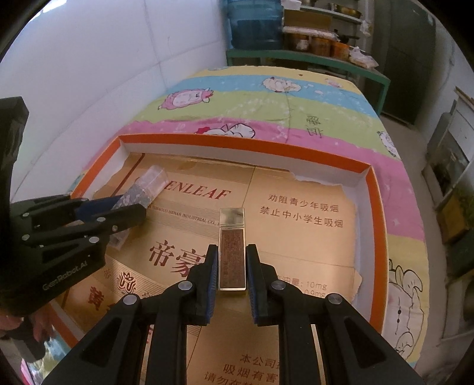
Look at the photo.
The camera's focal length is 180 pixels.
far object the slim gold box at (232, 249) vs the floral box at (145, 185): floral box
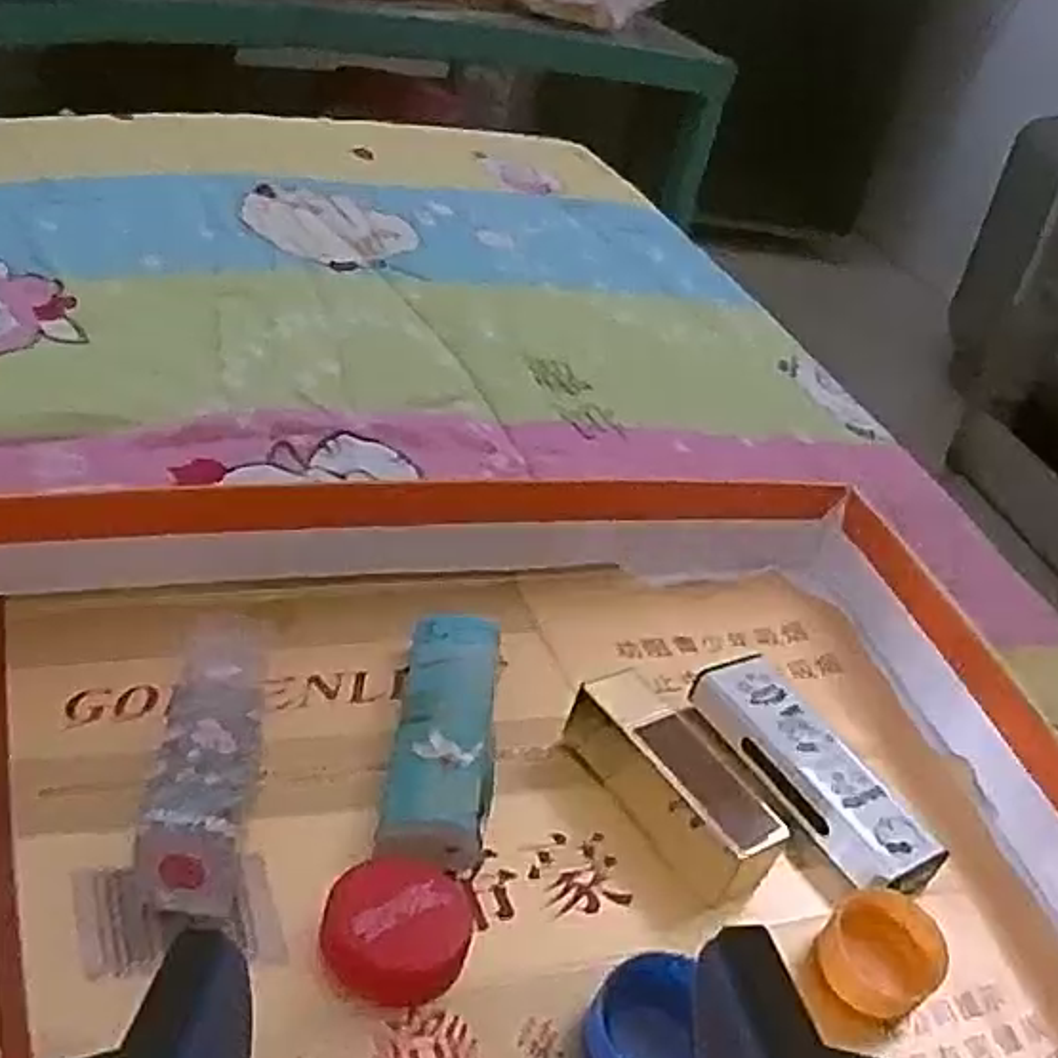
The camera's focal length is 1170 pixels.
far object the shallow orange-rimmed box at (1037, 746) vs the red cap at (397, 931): shallow orange-rimmed box
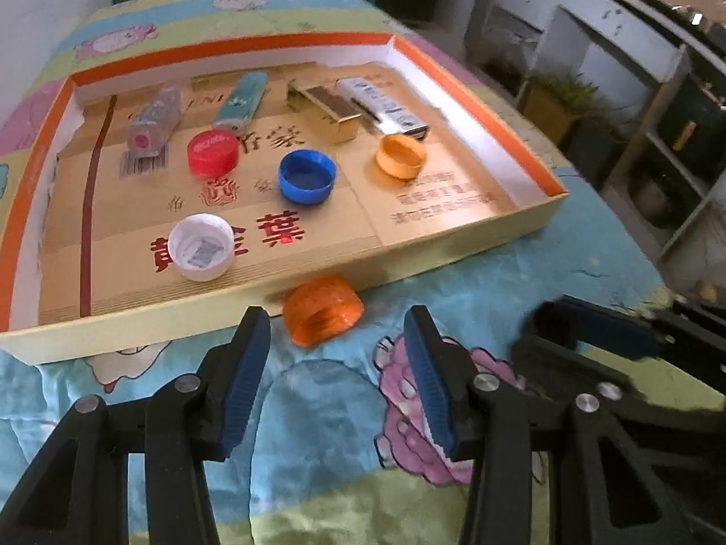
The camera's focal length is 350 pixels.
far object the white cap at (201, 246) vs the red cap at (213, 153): red cap
